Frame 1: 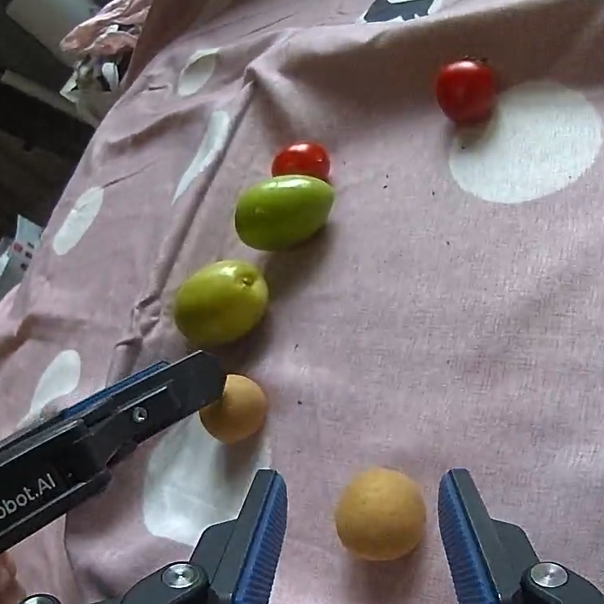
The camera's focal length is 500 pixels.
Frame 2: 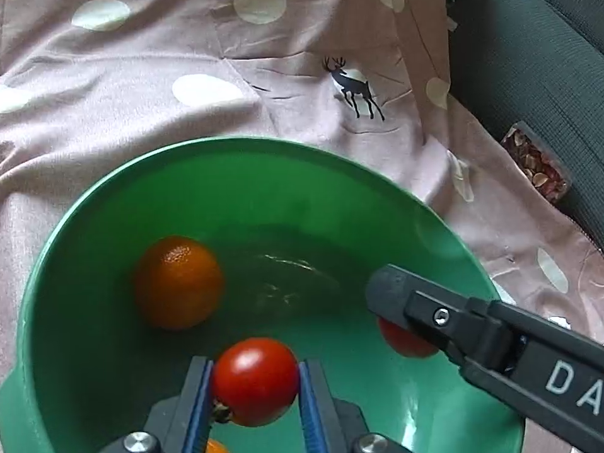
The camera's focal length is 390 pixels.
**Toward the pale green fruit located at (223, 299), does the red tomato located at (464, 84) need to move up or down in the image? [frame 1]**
Down

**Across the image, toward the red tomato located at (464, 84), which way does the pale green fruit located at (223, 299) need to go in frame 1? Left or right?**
Right

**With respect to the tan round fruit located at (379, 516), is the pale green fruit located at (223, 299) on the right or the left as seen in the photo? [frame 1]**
Left

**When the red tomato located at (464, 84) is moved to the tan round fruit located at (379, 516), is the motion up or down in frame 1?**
Down

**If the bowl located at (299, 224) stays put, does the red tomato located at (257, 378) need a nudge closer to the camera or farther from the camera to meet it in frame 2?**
Farther

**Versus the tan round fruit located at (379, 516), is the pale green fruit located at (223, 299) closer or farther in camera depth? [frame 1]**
Farther

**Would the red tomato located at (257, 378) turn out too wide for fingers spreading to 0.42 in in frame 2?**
Yes

